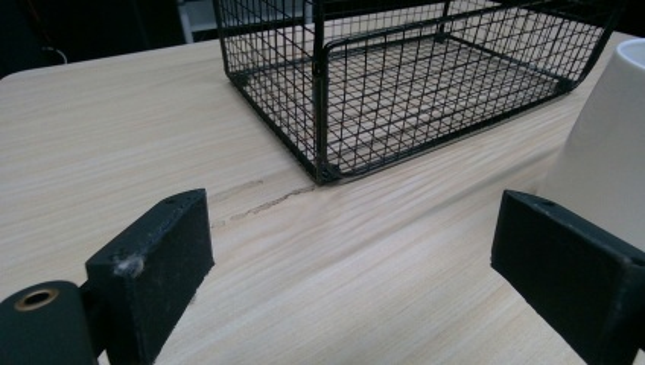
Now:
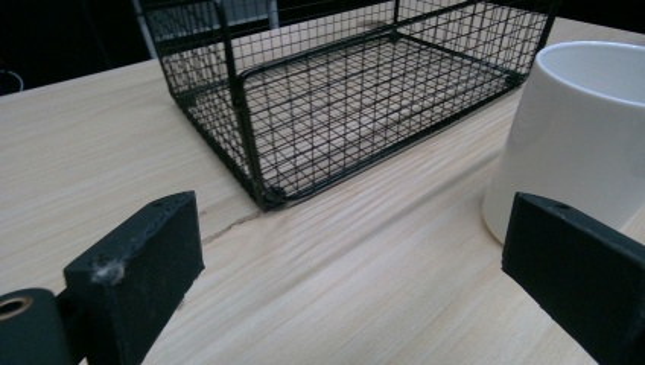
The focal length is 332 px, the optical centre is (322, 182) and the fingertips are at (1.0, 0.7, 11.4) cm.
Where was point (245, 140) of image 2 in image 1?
[317, 110]
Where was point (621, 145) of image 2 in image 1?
out of view
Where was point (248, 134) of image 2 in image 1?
[322, 104]
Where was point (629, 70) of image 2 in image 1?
out of view
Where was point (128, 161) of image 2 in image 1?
[186, 130]
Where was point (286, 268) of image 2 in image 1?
[340, 238]
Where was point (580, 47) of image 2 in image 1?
out of view
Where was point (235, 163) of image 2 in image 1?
[289, 139]
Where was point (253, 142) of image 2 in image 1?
[325, 112]
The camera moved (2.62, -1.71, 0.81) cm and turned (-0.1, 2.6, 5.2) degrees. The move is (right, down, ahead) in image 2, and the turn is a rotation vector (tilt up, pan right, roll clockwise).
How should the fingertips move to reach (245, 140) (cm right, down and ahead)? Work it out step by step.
Match in image 1: (317, 110)
Lens distortion: small
With the camera's turn undone = (317, 110) rotated by (0.1, -2.6, -5.2) degrees = (295, 111)
Parallax in x = 295 - 245 = 50 px
Pixels from centre = 295 - 322 = -27 px
Depth = (focal length · move right - pixels from centre · move ahead) / parallax = (332 · 2.62 - (-27) · 0.81) / 50 = (869.84 - (-21.87)) / 50 = 891.71 / 50 = 17.8 cm
Right of the camera = (x - centre x) · depth / focal length = (245 - 322) · 17.8 / 332 = -4.1 cm
Down from the camera = (y - centre y) · depth / focal length = (140 - 182) · 17.8 / 332 = -2.3 cm
From the fingertips = (right, down, depth) - fingertips = (-4.1, -2.3, 17.8) - (1.0, 0.7, 11.4) = (-5.1, -3.0, 6.4) cm
Is that point where the fingertips would close? no
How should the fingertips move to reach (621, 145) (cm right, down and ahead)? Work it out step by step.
Match in image 1: out of view, so can't triangulate
Depth ≈ 12.6 cm
Right of the camera ≈ 11.5 cm
Down from the camera ≈ -1.4 cm
From the fingertips = (right, down, depth) - fingertips = (11.5, -1.4, 12.6) - (1.0, 0.7, 11.4) = (10.5, -2.1, 1.2) cm
Is that point where the fingertips would close? no
